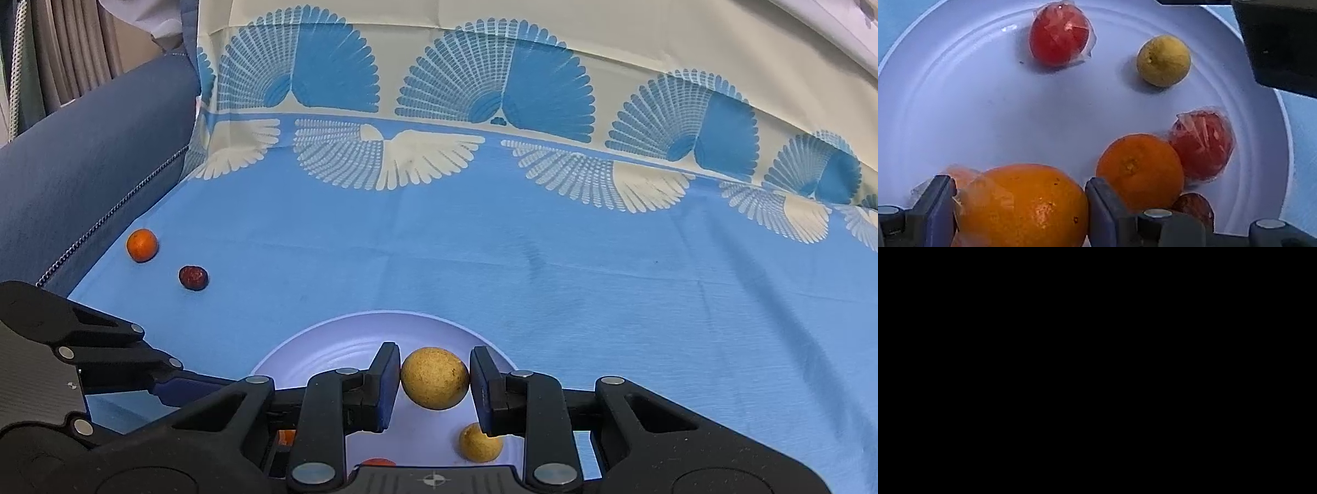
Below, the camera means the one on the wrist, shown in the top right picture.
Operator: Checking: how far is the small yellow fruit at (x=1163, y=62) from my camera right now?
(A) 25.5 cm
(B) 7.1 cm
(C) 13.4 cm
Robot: A
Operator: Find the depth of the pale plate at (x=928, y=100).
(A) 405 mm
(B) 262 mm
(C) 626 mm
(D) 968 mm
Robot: B
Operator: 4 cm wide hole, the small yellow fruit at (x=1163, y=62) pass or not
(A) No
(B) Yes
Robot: B
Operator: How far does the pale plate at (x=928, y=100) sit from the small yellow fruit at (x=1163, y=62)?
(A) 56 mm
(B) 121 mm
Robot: B
